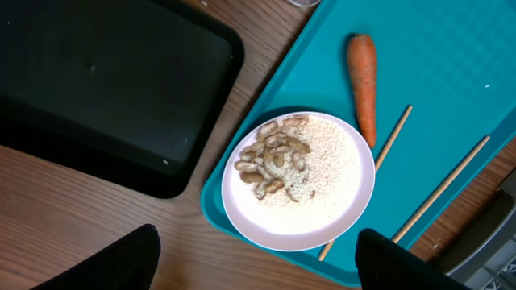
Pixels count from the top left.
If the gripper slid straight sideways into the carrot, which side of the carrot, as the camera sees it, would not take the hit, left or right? Right
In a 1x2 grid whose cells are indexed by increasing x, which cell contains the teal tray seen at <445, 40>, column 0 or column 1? Column 1
